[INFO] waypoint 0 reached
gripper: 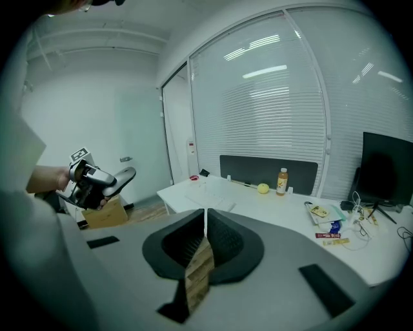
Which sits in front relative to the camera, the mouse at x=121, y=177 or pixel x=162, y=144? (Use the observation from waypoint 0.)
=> The mouse at x=121, y=177
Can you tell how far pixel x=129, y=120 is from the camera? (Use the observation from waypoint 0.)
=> 136.4 centimeters
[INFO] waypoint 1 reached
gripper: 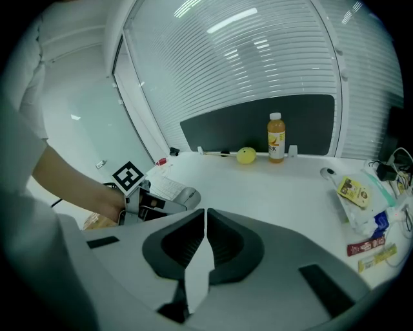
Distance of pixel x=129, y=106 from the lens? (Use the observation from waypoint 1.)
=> 131.7 centimeters
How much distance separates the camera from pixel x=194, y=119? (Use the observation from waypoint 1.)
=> 53.6 centimeters
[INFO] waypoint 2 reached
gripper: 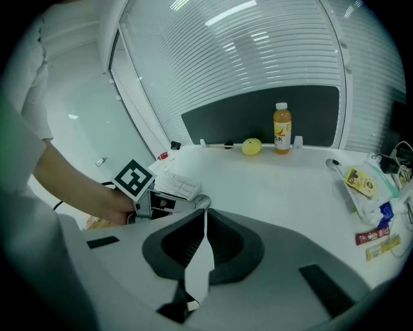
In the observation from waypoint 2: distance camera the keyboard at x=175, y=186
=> 37.9 centimeters
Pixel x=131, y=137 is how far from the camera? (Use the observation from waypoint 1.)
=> 138.3 centimeters
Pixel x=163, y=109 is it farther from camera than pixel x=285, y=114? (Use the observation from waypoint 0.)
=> Yes
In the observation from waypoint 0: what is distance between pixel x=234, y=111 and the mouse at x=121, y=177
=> 86.5 centimeters
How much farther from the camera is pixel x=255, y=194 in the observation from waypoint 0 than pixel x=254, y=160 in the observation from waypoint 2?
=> 27.1 centimeters
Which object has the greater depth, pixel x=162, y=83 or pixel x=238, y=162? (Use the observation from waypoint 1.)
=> Pixel x=162, y=83
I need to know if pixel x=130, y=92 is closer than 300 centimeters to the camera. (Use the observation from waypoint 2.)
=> Yes
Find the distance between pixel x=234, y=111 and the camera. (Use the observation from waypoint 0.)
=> 75.3 centimeters
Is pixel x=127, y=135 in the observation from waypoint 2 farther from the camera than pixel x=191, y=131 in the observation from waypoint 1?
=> Yes
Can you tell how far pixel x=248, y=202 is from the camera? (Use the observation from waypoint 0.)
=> 58.1 centimeters
